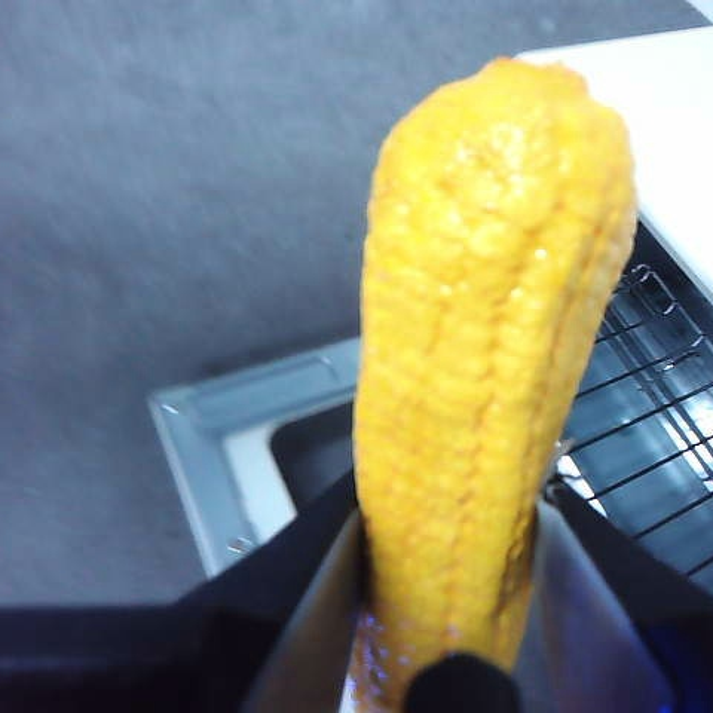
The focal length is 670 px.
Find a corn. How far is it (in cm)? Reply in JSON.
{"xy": [484, 342], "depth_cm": 8.9}
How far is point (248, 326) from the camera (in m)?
0.41
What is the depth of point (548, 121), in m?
0.08
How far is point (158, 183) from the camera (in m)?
0.46
